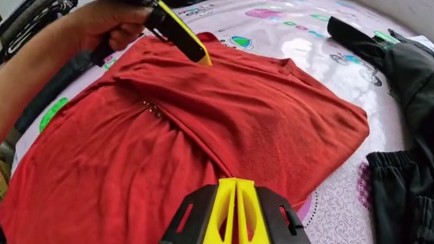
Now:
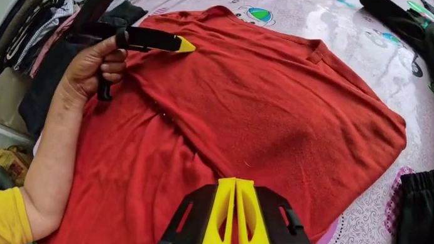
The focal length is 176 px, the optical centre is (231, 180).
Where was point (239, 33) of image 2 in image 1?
[222, 54]
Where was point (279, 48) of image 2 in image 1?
[254, 65]
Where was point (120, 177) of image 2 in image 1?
[99, 163]
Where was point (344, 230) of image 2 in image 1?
[319, 204]
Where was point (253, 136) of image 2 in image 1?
[232, 124]
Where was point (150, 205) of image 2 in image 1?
[128, 188]
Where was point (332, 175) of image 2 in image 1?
[304, 153]
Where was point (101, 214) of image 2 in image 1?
[75, 201]
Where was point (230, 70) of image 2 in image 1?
[214, 78]
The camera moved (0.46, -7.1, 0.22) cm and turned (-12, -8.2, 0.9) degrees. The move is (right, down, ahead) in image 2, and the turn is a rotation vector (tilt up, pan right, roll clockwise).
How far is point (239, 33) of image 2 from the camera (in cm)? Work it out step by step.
Same point in image 1: (222, 54)
Lens distortion: too large to triangulate
Estimated depth ~ 27.6 cm
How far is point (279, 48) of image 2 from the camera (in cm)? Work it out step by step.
Same point in image 1: (254, 65)
Lens distortion: too large to triangulate
Estimated depth ~ 24.5 cm
